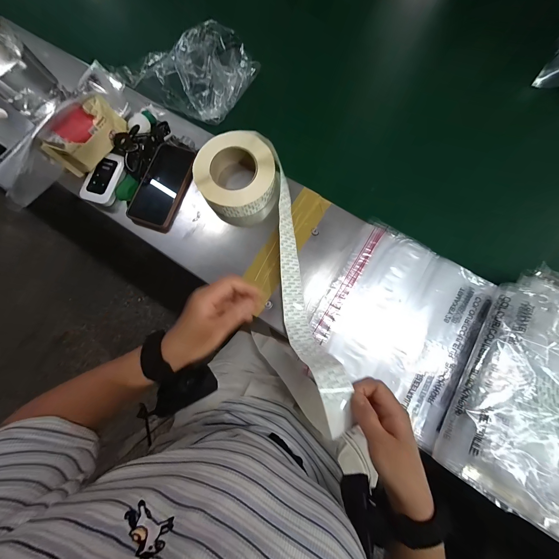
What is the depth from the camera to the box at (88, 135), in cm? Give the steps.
Opposite edges: (52, 159), (108, 102)
Physical size across the view ~ 14.1 cm
Size in the image = sqrt((108 - 52)**2 + (159 - 102)**2) = 80 px
Focal length ~ 250 px
Distance = focal length * physical size / size in the image = 250 * 14.1 / 80 = 44.1 cm
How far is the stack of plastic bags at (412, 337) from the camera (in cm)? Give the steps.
Opposite edges: (308, 301), (457, 382)
Physical size across the view ~ 26.9 cm
Size in the image = sqrt((457 - 308)**2 + (382 - 301)**2) = 170 px
Distance = focal length * physical size / size in the image = 250 * 26.9 / 170 = 39.6 cm
